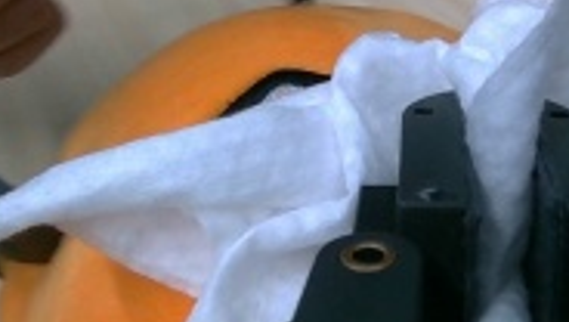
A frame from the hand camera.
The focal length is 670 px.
The white wipe seen at (381,147) sits 3.8 inches from the camera.
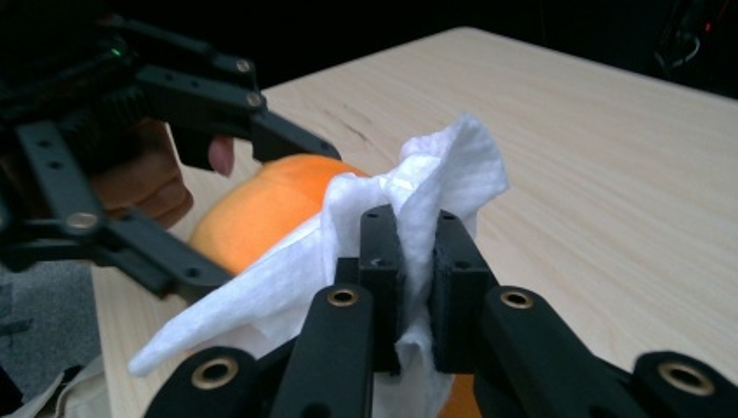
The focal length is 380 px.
The wipe seen at (436,175) sits 3.7 inches from the camera.
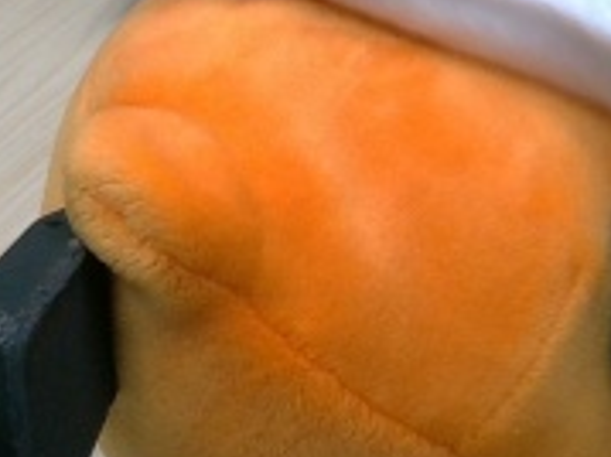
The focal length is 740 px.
The plush toy seen at (384,352) sits 3.0 inches from the camera.
